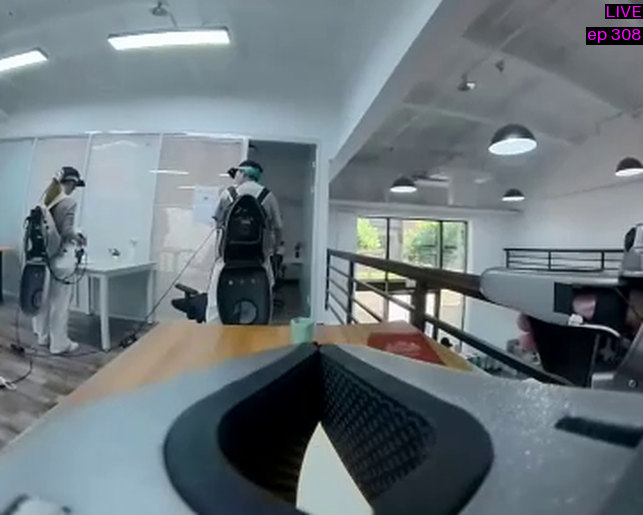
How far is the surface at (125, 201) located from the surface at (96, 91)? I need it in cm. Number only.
171

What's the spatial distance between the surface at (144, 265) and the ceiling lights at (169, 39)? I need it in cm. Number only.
236

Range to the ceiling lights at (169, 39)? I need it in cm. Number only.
168

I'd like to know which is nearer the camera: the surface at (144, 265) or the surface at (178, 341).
surface at (178, 341)

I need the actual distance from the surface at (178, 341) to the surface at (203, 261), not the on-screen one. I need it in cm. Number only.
246

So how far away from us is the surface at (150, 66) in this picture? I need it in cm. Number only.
266

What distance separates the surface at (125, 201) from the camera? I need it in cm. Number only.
284

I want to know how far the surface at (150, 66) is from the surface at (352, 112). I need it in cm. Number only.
290

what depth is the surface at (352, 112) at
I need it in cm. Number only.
233

